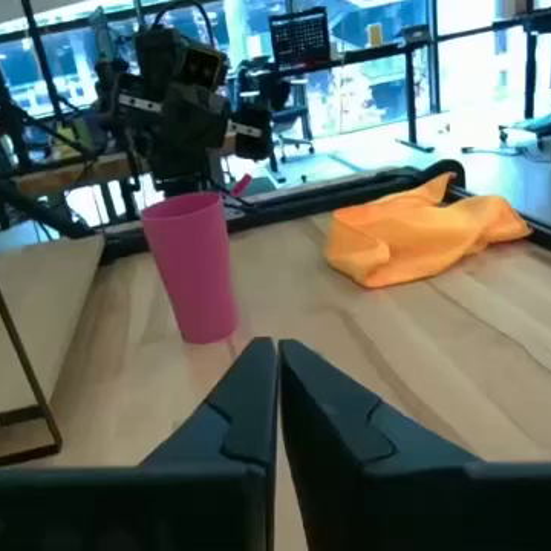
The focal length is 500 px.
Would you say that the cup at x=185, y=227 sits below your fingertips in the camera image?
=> No.
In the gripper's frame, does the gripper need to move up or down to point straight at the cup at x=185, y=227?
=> You'd move down.
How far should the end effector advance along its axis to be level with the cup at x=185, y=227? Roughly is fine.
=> 13 inches.
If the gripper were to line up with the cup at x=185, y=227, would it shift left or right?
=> Left for the cup at x=185, y=227.
